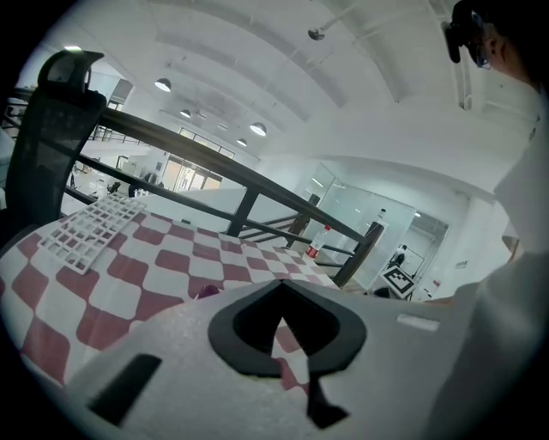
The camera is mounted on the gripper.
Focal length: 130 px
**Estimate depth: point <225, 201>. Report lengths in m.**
Approximately 1.87 meters.

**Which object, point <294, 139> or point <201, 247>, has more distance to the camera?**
I'd go with point <294, 139>.

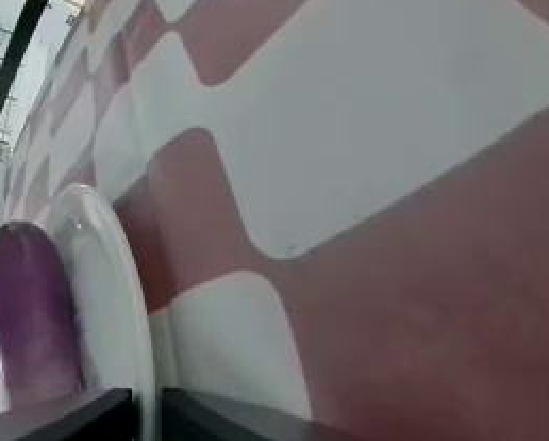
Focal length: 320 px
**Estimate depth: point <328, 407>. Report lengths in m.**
Approximately 0.07 meters.

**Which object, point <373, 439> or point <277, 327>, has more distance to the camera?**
I'd go with point <277, 327>.

